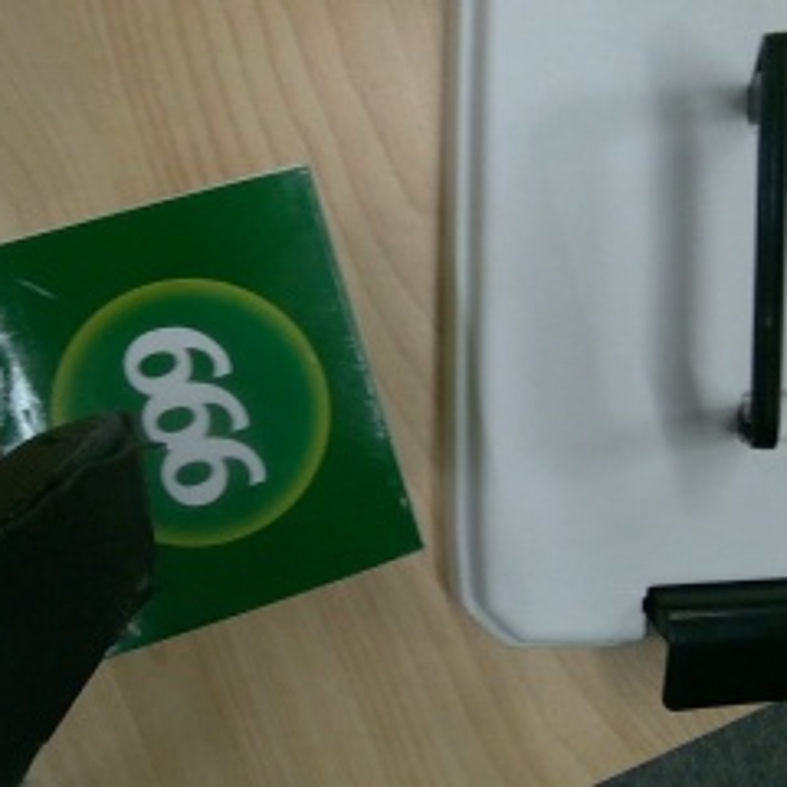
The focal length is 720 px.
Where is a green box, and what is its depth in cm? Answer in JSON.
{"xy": [159, 313], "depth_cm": 14.2}
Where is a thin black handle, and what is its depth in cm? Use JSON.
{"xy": [768, 90], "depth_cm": 17.6}
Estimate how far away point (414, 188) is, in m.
0.223
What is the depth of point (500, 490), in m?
0.206
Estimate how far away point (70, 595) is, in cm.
7.1
